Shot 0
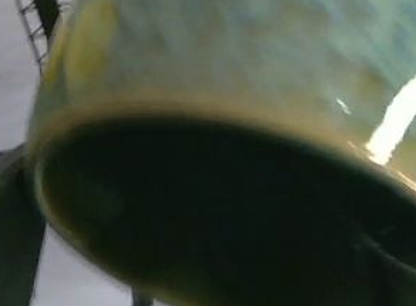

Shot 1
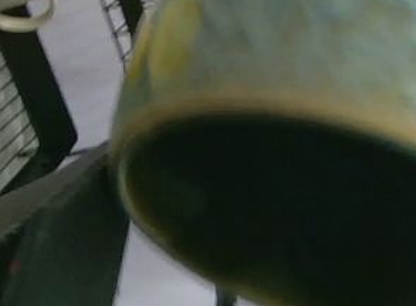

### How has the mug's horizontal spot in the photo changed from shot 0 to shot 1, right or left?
Right

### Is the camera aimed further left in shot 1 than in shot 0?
Yes

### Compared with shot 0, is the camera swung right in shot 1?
No

